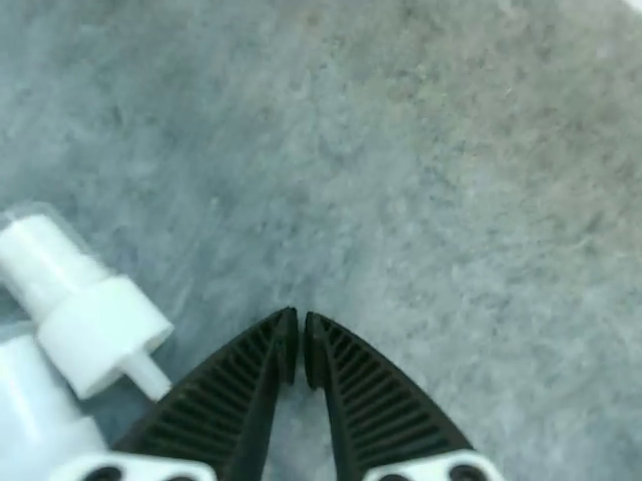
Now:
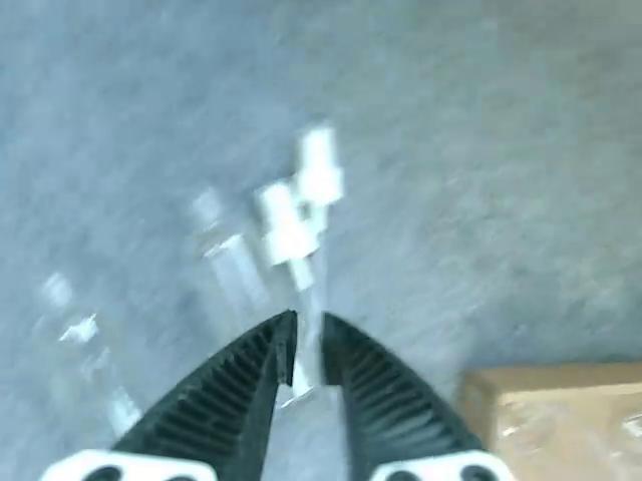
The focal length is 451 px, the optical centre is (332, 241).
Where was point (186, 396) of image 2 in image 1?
on the gripper
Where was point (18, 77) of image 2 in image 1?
out of view
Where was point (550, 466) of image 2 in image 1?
out of view
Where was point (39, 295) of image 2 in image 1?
out of view
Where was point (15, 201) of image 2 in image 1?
out of view
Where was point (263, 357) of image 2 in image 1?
on the gripper
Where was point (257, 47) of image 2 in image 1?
out of view
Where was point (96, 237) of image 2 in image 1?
out of view
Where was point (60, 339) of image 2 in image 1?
out of view
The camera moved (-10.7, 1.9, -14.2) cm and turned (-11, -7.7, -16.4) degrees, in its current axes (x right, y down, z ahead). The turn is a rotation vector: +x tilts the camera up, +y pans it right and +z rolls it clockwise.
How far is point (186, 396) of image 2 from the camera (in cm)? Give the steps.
In image 1: it moves with the camera, so can't triangulate
Depth ≈ 9.3 cm
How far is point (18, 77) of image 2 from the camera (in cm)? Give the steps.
In image 1: out of view, so can't triangulate
Depth ≈ 23.5 cm
